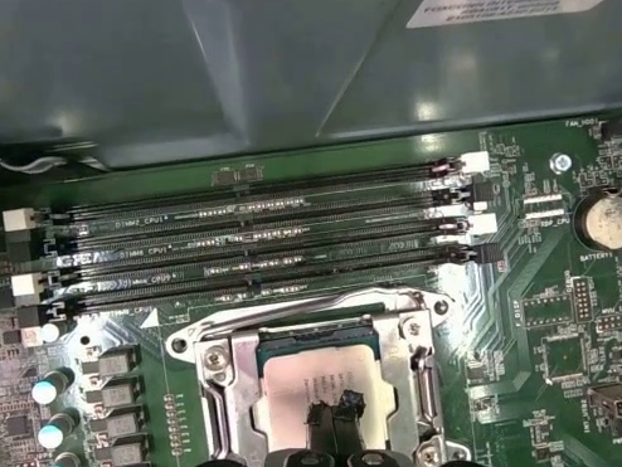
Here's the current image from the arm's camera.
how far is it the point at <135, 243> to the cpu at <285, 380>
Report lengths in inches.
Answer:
2.8in
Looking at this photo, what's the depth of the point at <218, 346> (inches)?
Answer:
That's 6.7in.
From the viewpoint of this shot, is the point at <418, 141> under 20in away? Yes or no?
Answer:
yes
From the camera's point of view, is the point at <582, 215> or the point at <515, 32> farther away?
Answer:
I think the point at <582, 215>.
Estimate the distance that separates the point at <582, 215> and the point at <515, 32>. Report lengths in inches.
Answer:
Roughly 4.8in.
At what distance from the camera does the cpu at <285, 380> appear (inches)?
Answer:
I'd estimate 6.8in.
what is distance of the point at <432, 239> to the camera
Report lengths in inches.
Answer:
The depth is 7.1in.
